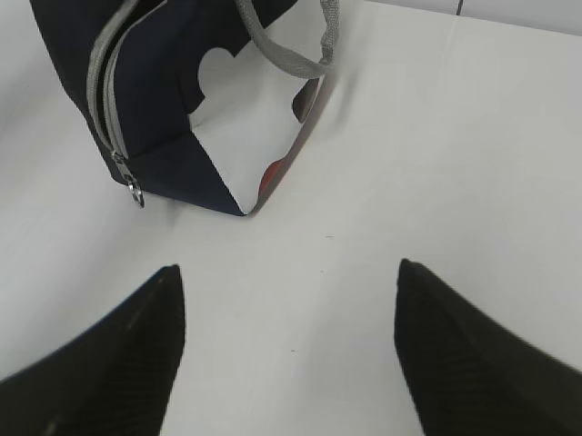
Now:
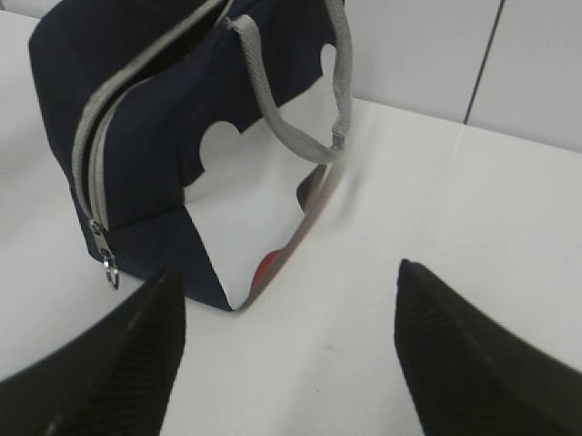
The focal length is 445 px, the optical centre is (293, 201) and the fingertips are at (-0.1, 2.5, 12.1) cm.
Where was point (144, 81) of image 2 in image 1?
[140, 20]
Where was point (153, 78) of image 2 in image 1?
[147, 16]
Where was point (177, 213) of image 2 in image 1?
[186, 138]
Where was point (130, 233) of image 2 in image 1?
[147, 159]
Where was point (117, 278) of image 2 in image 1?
[142, 198]
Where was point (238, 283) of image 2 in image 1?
[247, 193]
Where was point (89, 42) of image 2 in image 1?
out of view
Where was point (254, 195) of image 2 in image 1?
[252, 114]
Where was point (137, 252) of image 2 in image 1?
[156, 175]
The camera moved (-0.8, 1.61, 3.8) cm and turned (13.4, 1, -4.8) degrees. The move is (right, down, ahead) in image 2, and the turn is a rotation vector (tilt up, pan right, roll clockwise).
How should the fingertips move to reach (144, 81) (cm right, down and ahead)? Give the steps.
Same point in image 1: (140, 20)
Lens distortion: small
With the camera's turn undone = (140, 20) rotated by (-13.4, -1, 4.8) degrees = (152, 120)
Shift in y = 120 − 81 = 39 px
Pixels from centre = 120 − 201 = -81 px
Depth = (focal length × move down − pixels from centre × move ahead) / shift = (445 × 1.61 − (-81) × 3.8) / 39 = (716.45 − (-307.8)) / 39 = 1024.25 / 39 = 26.3 cm
Right of the camera = (x − centre x) × depth / focal length = (144 − 293) × 26.3 / 445 = -8.8 cm
Down from the camera = (y − centre y) × depth / focal length = (81 − 201) × 26.3 / 445 = -7.1 cm
Offset = (right, down, depth) − fingertips = (-8.8, -7.1, 26.3) − (-0.1, 2.5, 12.1) = (-8.7, -9.6, 14.2) cm
Would closing now pinch that exact spot? no
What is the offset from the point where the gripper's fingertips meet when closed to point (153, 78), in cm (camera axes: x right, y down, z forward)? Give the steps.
Same point in image 1: (147, 16)
Lens distortion: small
With the camera's turn undone = (147, 16) rotated by (-13.4, -1, 4.8) degrees = (159, 118)
Shift in y = 118 − 78 = 40 px
Pixels from centre = 118 − 201 = -83 px
Depth = (focal length × move down − pixels from centre × move ahead) / shift = (445 × 1.61 − (-83) × 3.8) / 40 = (716.45 − (-315.4)) / 40 = 1031.85 / 40 = 25.8 cm
Right of the camera = (x − centre x) × depth / focal length = (153 − 293) × 25.8 / 445 = -8.1 cm
Down from the camera = (y − centre y) × depth / focal length = (78 − 201) × 25.8 / 445 = -7.1 cm
Offset = (right, down, depth) − fingertips = (-8.1, -7.1, 25.8) − (-0.1, 2.5, 12.1) = (-8.0, -9.6, 13.7) cm
Would closing now pinch that exact spot? no
